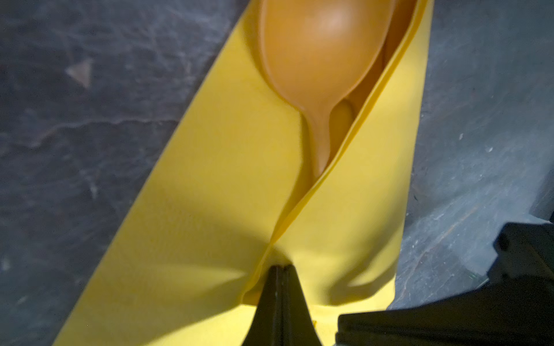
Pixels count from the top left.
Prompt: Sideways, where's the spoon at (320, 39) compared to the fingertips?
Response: Right 1.3 cm

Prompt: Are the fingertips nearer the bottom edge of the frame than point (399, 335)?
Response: No

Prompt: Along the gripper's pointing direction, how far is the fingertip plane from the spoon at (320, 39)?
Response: 0.9 cm

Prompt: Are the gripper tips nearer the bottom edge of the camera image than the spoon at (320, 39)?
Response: Yes

